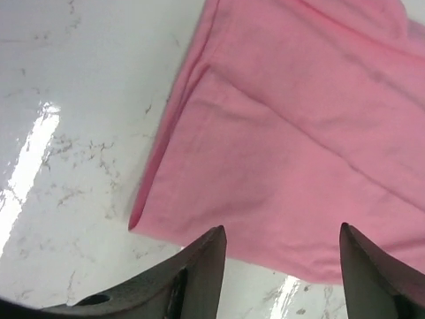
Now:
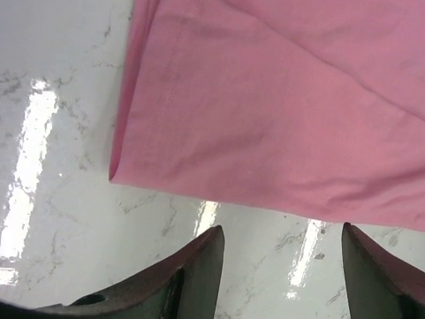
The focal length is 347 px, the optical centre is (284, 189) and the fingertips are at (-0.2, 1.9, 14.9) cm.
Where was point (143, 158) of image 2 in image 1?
[161, 214]
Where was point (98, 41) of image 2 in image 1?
[139, 116]
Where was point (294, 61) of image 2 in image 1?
[296, 143]
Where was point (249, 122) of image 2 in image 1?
[252, 190]
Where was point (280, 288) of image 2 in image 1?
out of view
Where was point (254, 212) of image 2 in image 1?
[248, 267]
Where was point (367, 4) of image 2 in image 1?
[361, 101]
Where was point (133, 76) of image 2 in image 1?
[163, 146]
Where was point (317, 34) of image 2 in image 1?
[317, 122]
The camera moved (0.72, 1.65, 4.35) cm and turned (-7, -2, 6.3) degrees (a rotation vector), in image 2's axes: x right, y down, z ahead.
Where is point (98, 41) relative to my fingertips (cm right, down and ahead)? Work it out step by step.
Match in image 1: (139, 116)
Lens distortion: small
Corrected for the turn = (139, 116) rotated by (7, 2, -6.3) degrees = (139, 88)
Parallax in y = 88 - 41 = 47 px
Pixels from centre = 88 - 189 = -101 px
Depth = (focal length * move down - pixels from centre * move ahead) / parallax = (347 * 1.65 - (-101) * 4.35) / 47 = (572.55 - (-439.35)) / 47 = 1011.9 / 47 = 21.5 cm
Right of the camera ~ -11.7 cm
Down from the camera ~ -9.4 cm
From the fingertips = (right, down, depth) - fingertips = (-11.7, -9.4, 21.5) - (-0.2, 1.9, 14.9) = (-11.5, -11.3, 6.6) cm
Between the fingers? no
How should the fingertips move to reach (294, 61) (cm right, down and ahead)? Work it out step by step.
Match in image 1: (296, 143)
Lens distortion: small
Corrected for the turn = (296, 143) rotated by (7, 2, -6.3) degrees = (301, 97)
Parallax in y = 97 - 61 = 36 px
Pixels from centre = 97 - 189 = -92 px
Depth = (focal length * move down - pixels from centre * move ahead) / parallax = (347 * 1.65 - (-92) * 4.35) / 36 = (572.55 - (-400.2)) / 36 = 972.75 / 36 = 27.0 cm
Right of the camera = (x - centre x) * depth / focal length = (294 - 284) * 27.0 / 347 = 0.8 cm
Down from the camera = (y - centre y) * depth / focal length = (61 - 189) * 27.0 / 347 = -10.0 cm
From the fingertips = (right, down, depth) - fingertips = (0.8, -10.0, 27.0) - (-0.2, 1.9, 14.9) = (1.0, -11.9, 12.1) cm
Between the fingers? no
